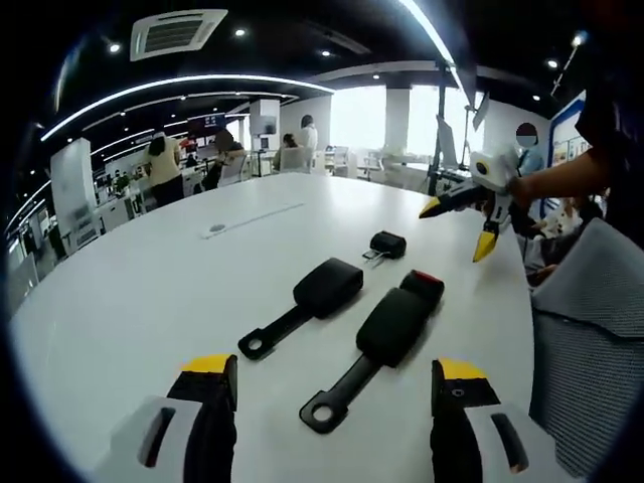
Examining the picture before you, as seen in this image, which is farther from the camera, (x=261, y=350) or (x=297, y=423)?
(x=261, y=350)

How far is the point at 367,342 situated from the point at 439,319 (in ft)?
0.321

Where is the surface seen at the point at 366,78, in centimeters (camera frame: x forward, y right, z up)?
(322.8, 71.9, 375.3)

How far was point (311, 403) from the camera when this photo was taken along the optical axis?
0.422 feet

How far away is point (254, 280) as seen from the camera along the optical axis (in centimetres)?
26.8

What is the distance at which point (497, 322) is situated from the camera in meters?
0.194

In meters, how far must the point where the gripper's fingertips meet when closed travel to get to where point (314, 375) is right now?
0.059

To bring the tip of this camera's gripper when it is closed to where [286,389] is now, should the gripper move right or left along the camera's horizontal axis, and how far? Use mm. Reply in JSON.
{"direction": "left", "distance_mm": 40}

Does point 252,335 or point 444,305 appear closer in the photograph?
point 252,335

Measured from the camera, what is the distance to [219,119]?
2.276 m

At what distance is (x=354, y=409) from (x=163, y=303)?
25.5 centimetres

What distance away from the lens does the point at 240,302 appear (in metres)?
0.229

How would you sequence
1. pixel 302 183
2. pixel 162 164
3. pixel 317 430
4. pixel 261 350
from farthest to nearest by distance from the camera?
pixel 162 164
pixel 302 183
pixel 261 350
pixel 317 430

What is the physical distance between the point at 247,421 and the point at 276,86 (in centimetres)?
569.5

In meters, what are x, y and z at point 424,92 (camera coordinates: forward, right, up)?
(2.725, 1.675, 3.038)

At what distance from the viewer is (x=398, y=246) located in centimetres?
32.4

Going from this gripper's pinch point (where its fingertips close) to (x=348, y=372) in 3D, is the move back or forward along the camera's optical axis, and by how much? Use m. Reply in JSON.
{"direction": "forward", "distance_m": 0.041}

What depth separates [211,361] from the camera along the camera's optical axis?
86mm

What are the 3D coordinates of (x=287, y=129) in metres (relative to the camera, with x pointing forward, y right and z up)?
(4.968, -1.236, 3.540)

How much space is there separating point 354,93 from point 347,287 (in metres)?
4.944

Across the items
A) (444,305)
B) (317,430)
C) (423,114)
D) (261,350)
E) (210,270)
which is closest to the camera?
(317,430)

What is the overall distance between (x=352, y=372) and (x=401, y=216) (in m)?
0.416

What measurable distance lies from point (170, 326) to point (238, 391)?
0.121 m

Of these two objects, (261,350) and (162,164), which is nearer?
(261,350)

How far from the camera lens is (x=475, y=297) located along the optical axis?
0.238m

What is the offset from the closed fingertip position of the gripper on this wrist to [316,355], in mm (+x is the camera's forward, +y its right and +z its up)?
(59, -18, -28)

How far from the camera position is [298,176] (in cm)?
97.8
